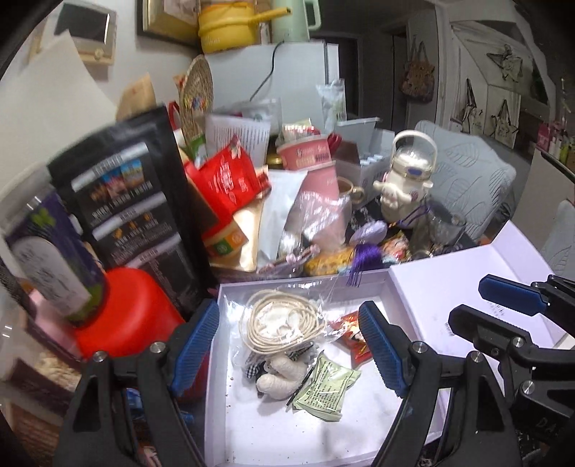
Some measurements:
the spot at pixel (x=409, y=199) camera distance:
34.1 centimeters.
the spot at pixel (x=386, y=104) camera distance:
240.9 centimeters.
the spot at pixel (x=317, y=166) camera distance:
30.6 centimeters.
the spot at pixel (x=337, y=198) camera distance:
33.4 centimeters.
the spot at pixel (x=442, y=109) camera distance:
119.0 centimeters.
